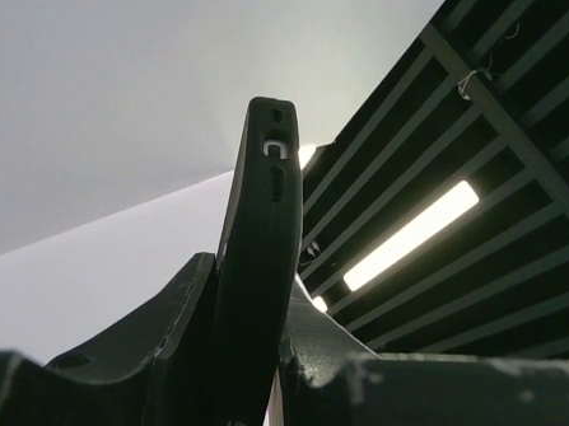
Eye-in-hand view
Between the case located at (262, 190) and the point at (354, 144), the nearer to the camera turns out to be the case located at (262, 190).
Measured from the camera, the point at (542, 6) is 1.65 m away.
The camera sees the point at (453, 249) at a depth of 2.32 m.
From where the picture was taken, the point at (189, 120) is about 0.81 m away.
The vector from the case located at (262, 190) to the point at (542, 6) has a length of 1.90 m.
